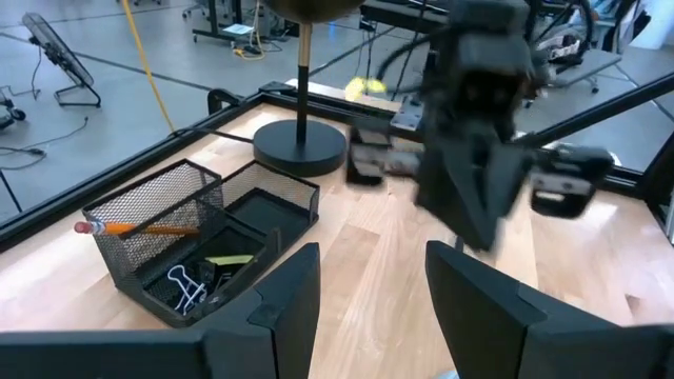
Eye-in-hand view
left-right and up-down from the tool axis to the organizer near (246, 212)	13.0cm to the left, 11.7cm down
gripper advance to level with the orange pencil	10.6cm
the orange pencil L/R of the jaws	left
